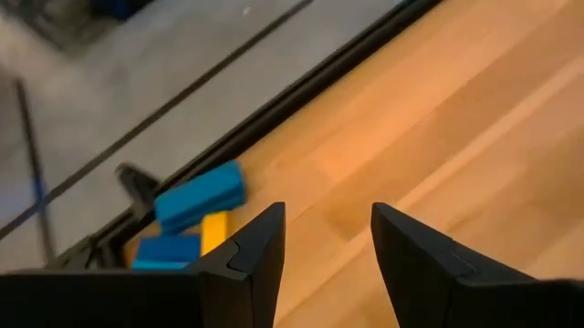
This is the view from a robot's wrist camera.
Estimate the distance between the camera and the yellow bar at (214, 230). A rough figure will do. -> 11 inches
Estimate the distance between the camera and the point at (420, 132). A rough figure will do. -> 11 inches
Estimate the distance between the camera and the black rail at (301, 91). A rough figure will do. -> 13 inches
